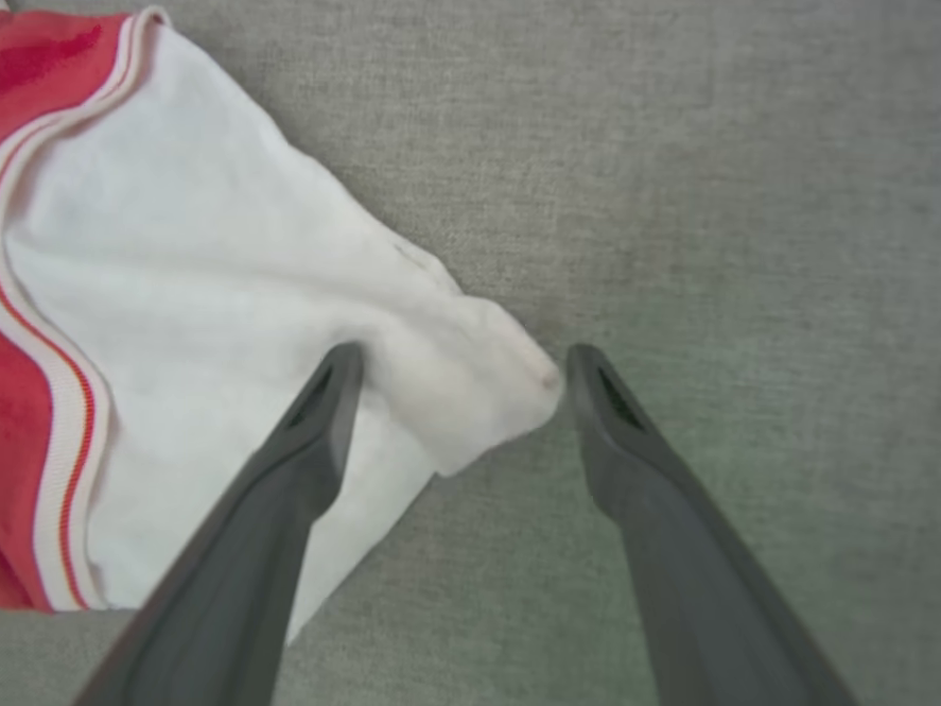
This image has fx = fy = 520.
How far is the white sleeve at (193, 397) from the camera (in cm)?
12.7
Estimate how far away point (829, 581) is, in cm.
10.7
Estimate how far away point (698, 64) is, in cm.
11.4
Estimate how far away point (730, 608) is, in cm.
6.1
